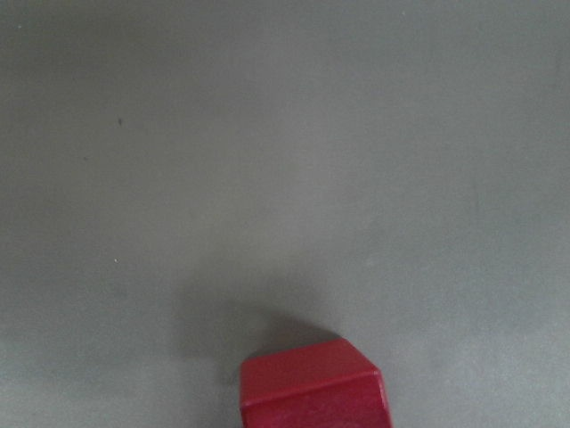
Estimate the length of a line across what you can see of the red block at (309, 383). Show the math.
Physical size ~ 5.1 cm
Opposite edges: (240, 383), (383, 383)
Size in the image = 383 - 240 = 143 px
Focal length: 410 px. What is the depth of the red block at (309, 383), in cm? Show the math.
Depth = focal length * physical size / size in the image = 410 * 5.1 / 143 = 14.6 cm
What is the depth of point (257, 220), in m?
0.191
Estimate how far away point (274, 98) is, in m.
0.196
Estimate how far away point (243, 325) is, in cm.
18.7
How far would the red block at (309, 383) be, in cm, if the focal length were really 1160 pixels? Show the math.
Depth = focal length * physical size / size in the image = 1160 * 5.1 / 143 = 41.4 cm
